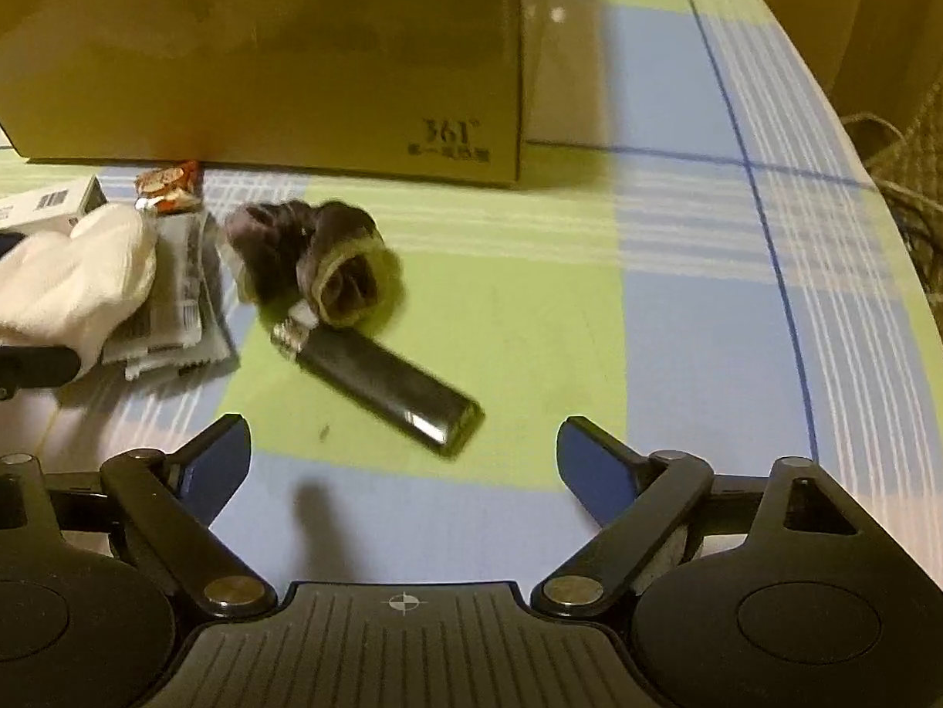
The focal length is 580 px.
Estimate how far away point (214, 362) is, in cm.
22.3
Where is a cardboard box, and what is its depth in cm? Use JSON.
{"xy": [320, 18], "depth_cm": 21.1}
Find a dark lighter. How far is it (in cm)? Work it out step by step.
Position in the image: (359, 366)
Endpoints: (359, 401), (390, 351)
Apparent size = √((390 - 359)² + (401 - 351)²) = 59 px
Real size ≈ 2.1 cm
Depth = focal length × real size / apparent size = 580 × 2.1 / 59 = 20.6 cm
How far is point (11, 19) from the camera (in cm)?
23.5
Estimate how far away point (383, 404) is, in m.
0.20
